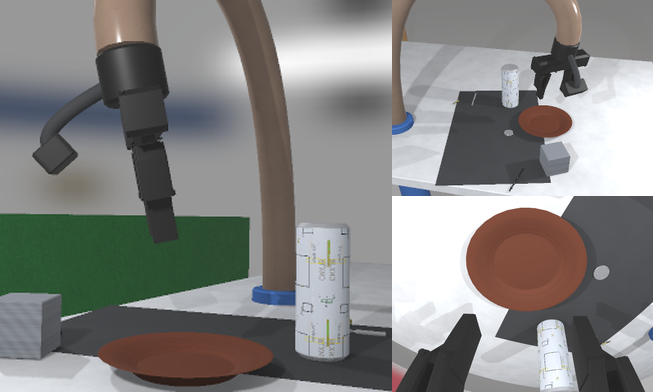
What distance separates the plate at (526, 259) from the can at (553, 359), in cm? Answer in a sentence.
Answer:
I'd say 15.3 centimetres.
What distance separates pixel (465, 274) from pixel (542, 388), in cm? Answer in a sentence.
Answer:
I'd say 20.4 centimetres.
What distance separates pixel (629, 338) from the coin at (601, 272), in cm? Answer in a sentence.
Answer:
I'd say 27.4 centimetres.
